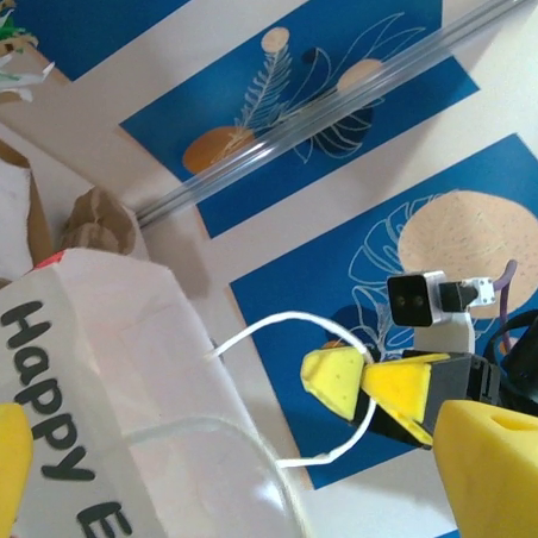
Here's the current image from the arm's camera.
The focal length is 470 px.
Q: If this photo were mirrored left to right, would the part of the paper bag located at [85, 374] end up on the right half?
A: yes
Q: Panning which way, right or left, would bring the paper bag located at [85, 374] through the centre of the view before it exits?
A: left
